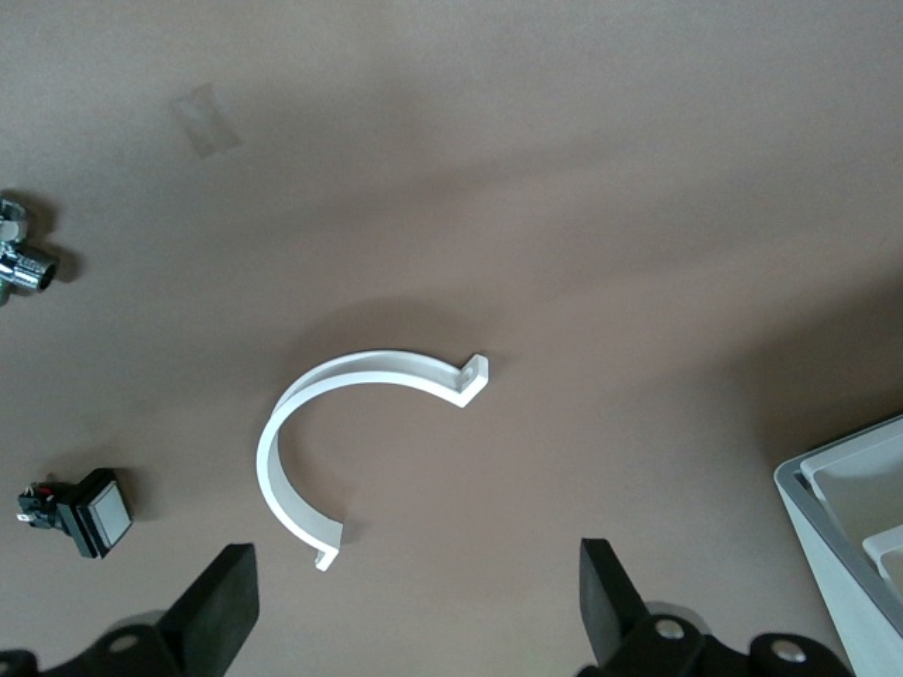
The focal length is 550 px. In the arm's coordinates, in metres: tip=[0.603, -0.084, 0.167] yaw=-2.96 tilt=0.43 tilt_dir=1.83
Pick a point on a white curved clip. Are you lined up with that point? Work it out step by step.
White curved clip: pixel (268, 457)
Going straight down, the gripper lands at: (426, 304)
Offset right in the picture ~ -0.103 m
Offset up in the picture ~ -0.095 m
Picture right, in the arm's axes = (cos(yaw), sin(yaw)) = (cos(-2.96), sin(-2.96)) = (-0.984, -0.181)
Picture up, in the arm's axes = (-sin(yaw), cos(yaw)) = (0.181, -0.984)
Move = offset right * picture right + offset up * picture up = -0.103 * (-0.984, -0.181) + (-0.095) * (0.181, -0.984) = (0.084, 0.112) m
Target = tip + move = (0.603, -0.084) + (0.084, 0.112) = (0.687, 0.028) m
Distance to move = sqrt(0.084**2 + 0.112**2) = 0.140 m
Lined up (within 0.02 m)? 0.140 >= 0.02, so no
